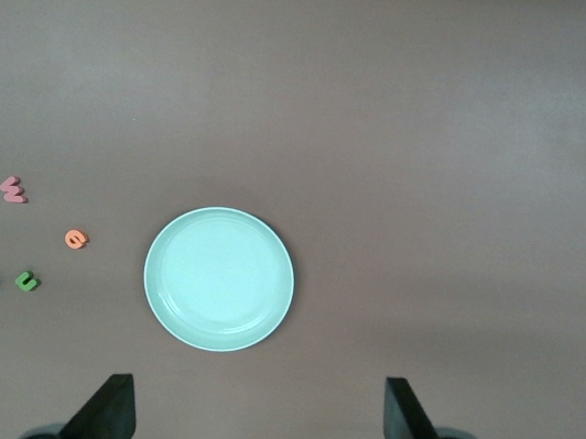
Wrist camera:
What left-right shift would put the TCP in line with the blue plate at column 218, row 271 in inches?

left by 3 in

What distance along the pointing axis separates the jaws from the blue plate in inches?

16 in

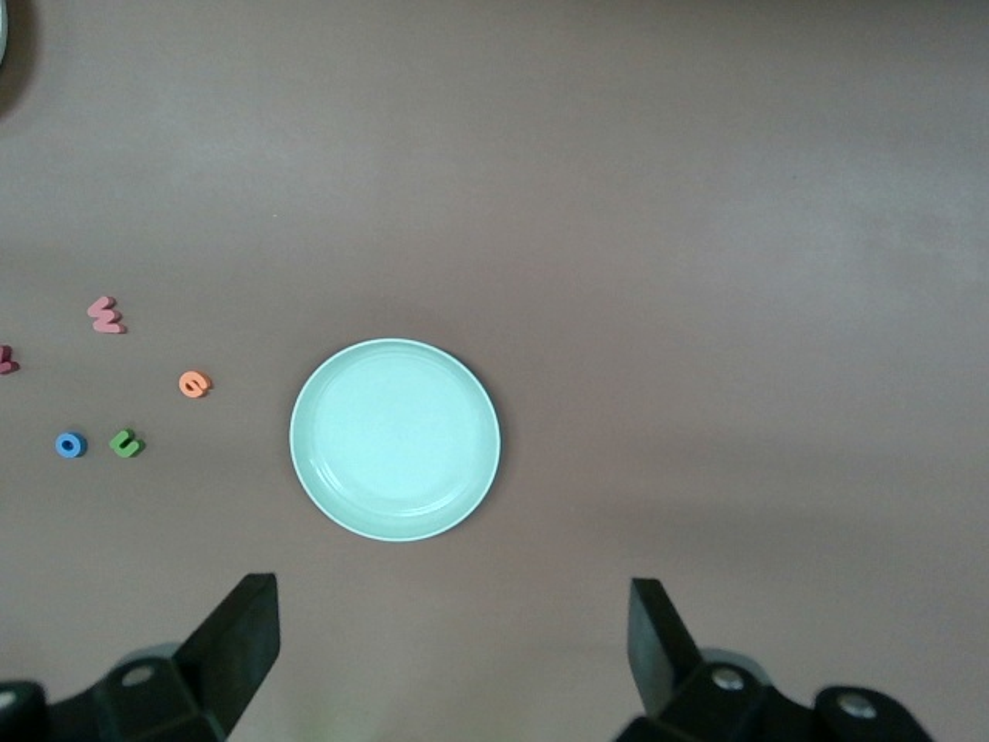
What left-right shift would put the TCP in line with the blue plate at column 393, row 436 in inches?

left by 3 in

What distance along the pointing axis separates the jaws from the blue plate in inches?

16 in

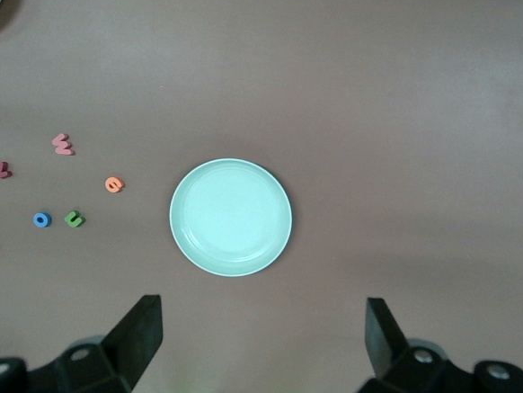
What left-right shift would put the TCP in line with the blue plate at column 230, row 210 in inches?

left by 3 in

What distance along the pointing axis separates the jaws from the blue plate in inches?

16 in

